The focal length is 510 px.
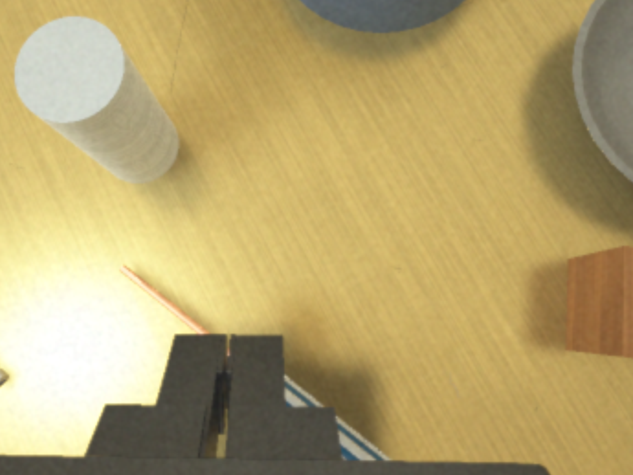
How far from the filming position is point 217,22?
219 mm

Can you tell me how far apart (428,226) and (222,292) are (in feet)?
0.280

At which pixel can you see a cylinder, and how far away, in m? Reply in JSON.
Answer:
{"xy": [96, 98], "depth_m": 0.142}

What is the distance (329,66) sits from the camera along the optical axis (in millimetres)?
217

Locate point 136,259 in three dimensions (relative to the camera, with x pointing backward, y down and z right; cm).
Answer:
(-20.1, 0.9, -7.4)

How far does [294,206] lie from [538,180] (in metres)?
0.096

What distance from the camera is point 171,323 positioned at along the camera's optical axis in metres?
0.198

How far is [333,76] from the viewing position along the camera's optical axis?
0.216 metres

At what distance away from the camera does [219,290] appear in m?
0.201

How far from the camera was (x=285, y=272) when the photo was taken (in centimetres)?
20.3

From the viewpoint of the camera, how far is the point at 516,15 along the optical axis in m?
0.223

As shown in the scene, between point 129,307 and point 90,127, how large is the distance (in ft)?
0.264

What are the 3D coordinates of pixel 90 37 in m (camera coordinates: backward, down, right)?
(-0.145, -0.059, -0.067)

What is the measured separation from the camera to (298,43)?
21.8 centimetres
